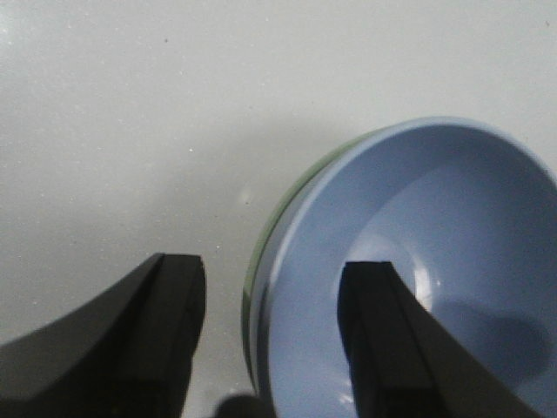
Operator: I'm wondering how far pixel [312, 207] is from the blue bowl near [435, 262]. Use inches.
Robot: 2.5
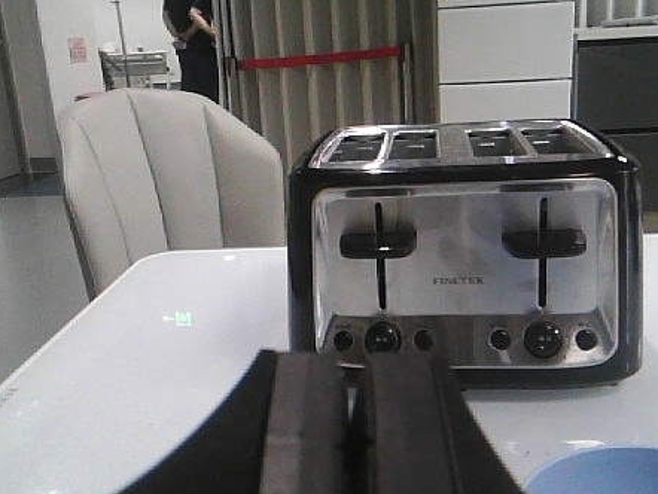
Operator: I'm wondering how far pixel [521, 365] is from pixel [554, 222]. Use inches.
Robot: 4.1
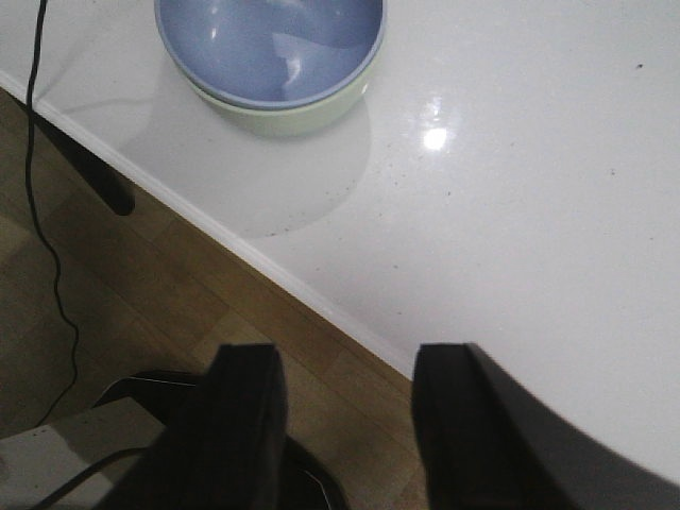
Operator: I'm wondering how far the stacked bowls near [271, 49] is from pixel [122, 169]. Use inches.
Robot: 5.2
